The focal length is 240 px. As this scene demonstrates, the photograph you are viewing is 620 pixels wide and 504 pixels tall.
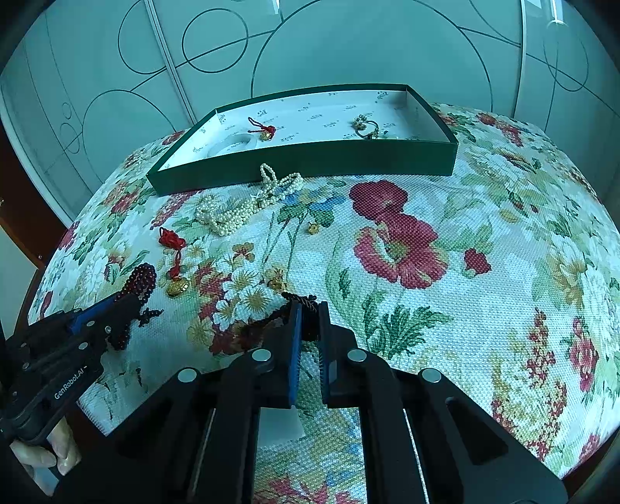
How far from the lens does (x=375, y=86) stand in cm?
29.4

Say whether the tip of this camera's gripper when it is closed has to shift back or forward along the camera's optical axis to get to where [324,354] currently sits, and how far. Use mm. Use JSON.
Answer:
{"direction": "back", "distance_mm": 47}

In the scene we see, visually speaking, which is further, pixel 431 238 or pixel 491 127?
pixel 491 127

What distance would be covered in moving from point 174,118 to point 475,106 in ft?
2.195

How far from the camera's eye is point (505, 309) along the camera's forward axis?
10.7 cm

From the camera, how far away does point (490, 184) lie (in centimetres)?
17.2

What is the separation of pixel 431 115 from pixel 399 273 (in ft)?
0.659

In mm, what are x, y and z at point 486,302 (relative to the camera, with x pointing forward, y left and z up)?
(113, -106, -32)

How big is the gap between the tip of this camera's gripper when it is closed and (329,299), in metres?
0.014

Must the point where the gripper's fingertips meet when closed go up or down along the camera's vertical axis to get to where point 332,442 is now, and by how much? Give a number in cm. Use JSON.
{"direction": "down", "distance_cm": 5.5}

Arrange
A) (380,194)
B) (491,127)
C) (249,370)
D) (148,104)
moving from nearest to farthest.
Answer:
(249,370) → (380,194) → (491,127) → (148,104)

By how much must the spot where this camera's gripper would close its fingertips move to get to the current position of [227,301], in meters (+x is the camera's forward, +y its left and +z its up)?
(0.016, 0.055, 0.003)

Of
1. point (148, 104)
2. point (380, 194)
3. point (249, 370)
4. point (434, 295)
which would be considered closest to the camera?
point (249, 370)

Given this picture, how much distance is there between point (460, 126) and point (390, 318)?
296 millimetres

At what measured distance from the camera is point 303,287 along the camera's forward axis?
0.470 ft

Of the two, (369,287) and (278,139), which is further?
(278,139)

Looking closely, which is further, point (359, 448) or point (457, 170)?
point (457, 170)

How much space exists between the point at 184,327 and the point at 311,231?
0.111 metres

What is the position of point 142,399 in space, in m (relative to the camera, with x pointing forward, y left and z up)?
(0.105, 0.112, -0.099)

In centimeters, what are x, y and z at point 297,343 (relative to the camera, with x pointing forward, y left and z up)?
(9.0, 0.5, -3.7)

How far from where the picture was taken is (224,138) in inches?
11.42

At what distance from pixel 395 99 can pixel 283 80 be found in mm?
215

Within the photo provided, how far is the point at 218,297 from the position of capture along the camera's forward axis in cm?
14.9

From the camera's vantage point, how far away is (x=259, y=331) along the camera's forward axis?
0.426 ft

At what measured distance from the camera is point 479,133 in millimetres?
239

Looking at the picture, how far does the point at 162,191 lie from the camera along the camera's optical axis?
243mm

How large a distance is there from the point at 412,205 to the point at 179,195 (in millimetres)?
245
